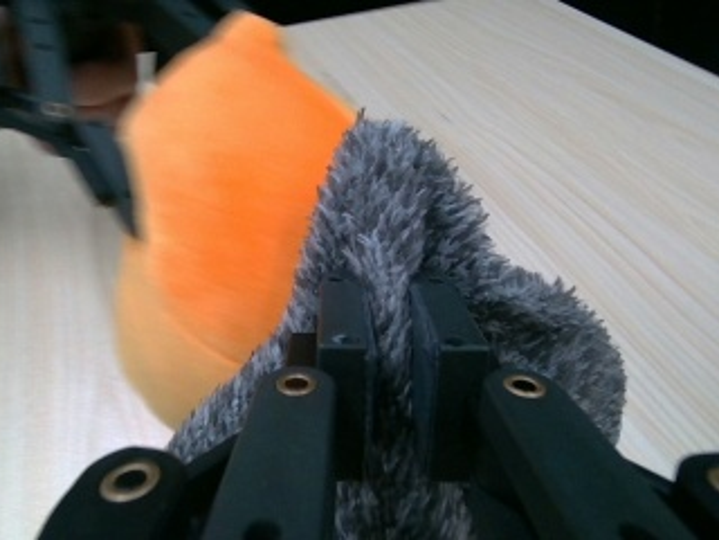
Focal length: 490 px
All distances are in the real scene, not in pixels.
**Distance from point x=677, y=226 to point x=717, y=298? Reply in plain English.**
Measured in 3D, the distance from point x=717, y=298 to point x=677, y=226 is 5.7 centimeters.

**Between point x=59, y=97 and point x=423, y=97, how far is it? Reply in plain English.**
The distance of point x=423, y=97 from point x=59, y=97 is about 31.4 centimeters.

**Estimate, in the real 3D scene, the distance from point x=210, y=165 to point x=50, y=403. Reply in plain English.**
Point x=210, y=165 and point x=50, y=403 sit about 15.2 centimeters from each other.

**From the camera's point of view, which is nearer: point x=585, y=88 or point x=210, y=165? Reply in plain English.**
Looking at point x=585, y=88 and point x=210, y=165, what sits nearer the lens is point x=210, y=165.

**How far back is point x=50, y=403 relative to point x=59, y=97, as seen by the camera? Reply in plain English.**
Measured from the camera, point x=50, y=403 sits behind point x=59, y=97 by 6.7 centimeters.

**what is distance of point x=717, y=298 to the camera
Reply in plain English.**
The range from the camera to point x=717, y=298 is 27.0 centimeters.

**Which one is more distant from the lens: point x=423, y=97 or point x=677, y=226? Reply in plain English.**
Comparing point x=423, y=97 with point x=677, y=226, the object at greater depth is point x=423, y=97.

